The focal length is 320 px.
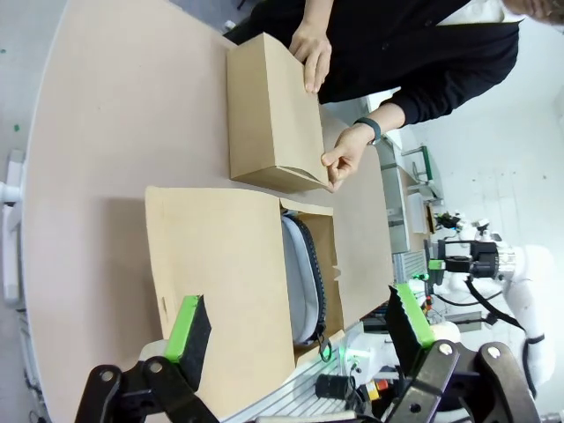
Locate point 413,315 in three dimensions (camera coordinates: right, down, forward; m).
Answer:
(0.050, 0.038, 0.110)

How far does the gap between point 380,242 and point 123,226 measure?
904 millimetres

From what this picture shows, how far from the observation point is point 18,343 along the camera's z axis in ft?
2.553

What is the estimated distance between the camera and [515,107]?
252.6cm

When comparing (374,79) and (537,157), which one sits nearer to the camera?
(374,79)

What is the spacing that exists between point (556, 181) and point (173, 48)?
3.445 metres

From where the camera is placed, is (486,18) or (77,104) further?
(486,18)

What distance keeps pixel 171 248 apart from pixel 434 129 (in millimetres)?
3359

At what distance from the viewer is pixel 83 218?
291 mm

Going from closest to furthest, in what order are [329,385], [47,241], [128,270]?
1. [47,241]
2. [128,270]
3. [329,385]

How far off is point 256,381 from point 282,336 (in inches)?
2.98

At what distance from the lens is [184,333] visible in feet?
0.360

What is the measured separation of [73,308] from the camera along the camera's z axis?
0.873 feet

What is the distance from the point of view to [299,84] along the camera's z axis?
1.798 feet

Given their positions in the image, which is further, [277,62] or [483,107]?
[483,107]

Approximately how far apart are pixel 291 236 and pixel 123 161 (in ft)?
0.874

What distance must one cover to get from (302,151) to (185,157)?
0.192 meters

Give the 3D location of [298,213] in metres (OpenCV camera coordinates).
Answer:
(0.028, -0.004, 0.534)

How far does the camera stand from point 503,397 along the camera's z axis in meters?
0.064

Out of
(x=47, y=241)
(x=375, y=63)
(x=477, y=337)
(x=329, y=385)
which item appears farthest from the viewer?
(x=477, y=337)

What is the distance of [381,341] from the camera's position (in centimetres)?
105.1

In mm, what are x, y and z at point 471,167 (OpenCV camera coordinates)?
(1928, -490, 2824)

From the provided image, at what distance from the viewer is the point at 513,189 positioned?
257.6cm
